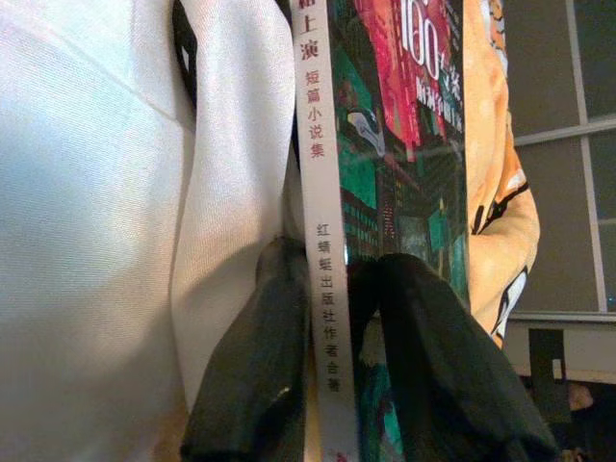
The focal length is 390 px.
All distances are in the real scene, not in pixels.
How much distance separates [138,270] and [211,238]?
1.6 centimetres

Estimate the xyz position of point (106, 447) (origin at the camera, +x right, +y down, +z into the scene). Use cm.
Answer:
(-4.0, 4.3, 7.6)

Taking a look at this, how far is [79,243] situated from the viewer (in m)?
0.072

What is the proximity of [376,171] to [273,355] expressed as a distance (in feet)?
0.201

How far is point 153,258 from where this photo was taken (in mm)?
83

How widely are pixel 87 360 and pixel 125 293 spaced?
1.4 cm

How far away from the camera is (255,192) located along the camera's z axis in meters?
0.090

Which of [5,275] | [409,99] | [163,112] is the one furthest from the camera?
[409,99]

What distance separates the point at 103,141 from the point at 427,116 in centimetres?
11.4

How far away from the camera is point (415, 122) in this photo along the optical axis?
0.137 metres

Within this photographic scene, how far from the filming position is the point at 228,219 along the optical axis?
0.088 m

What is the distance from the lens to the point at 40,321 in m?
0.067

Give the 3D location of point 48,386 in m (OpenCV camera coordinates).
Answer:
(-0.046, 0.027, 0.068)

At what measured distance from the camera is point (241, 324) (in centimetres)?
7.4

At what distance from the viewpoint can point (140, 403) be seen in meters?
0.081

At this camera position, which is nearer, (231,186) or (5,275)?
(5,275)

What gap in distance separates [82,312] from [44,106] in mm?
37

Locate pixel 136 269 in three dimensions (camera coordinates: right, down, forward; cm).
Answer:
(-3.6, 0.8, 8.1)

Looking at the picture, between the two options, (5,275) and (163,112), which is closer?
(5,275)

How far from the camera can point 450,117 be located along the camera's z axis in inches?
6.78

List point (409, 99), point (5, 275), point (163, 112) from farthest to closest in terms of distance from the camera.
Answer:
1. point (409, 99)
2. point (163, 112)
3. point (5, 275)

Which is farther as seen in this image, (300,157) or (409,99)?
(409,99)
